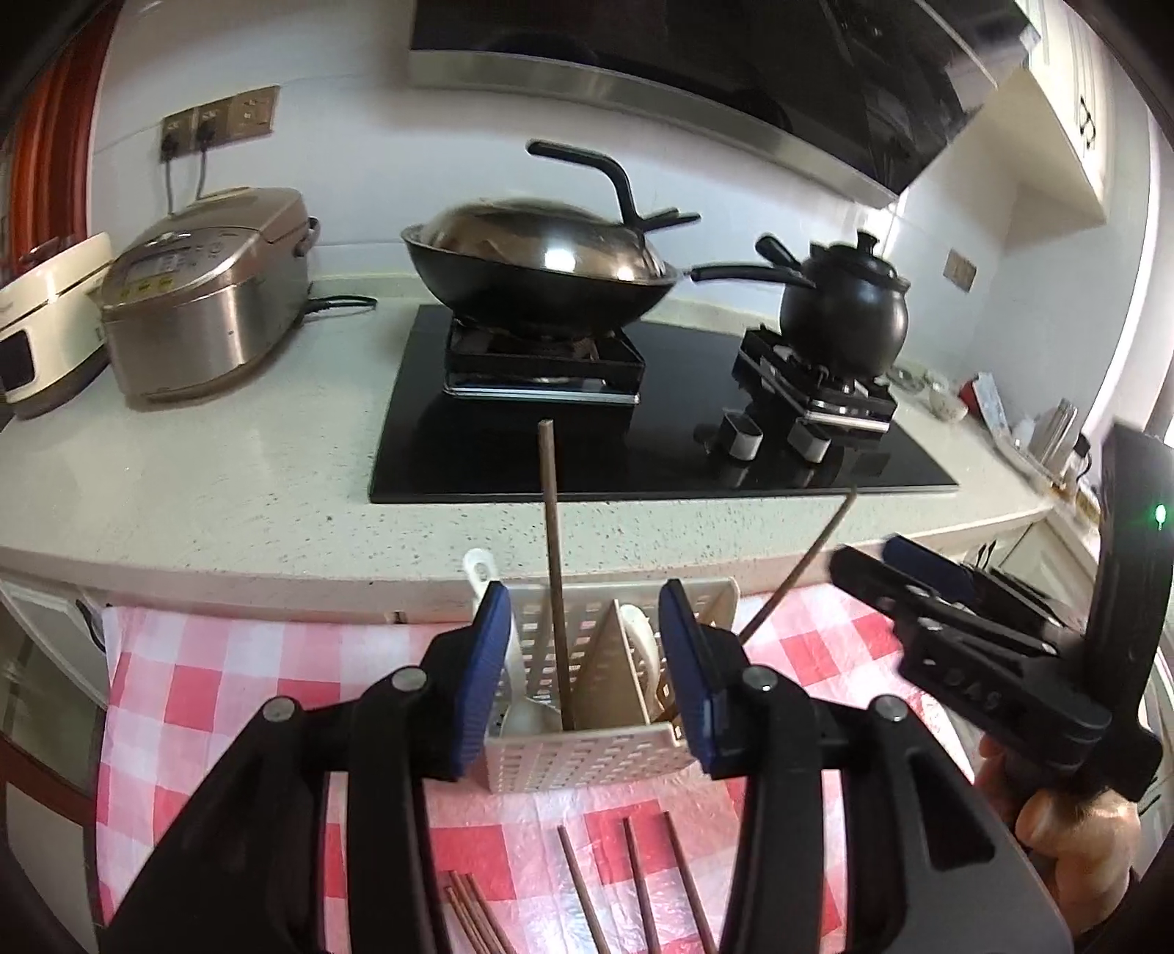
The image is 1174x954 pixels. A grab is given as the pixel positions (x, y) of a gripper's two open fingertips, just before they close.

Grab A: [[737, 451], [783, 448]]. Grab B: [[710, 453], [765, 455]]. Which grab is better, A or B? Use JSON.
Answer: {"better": "B", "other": "finger_hits_object"}

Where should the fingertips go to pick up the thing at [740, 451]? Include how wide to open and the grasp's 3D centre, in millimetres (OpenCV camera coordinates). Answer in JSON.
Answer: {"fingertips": [[710, 435], [759, 461]], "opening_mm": 59, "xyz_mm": [156, -37, 455]}

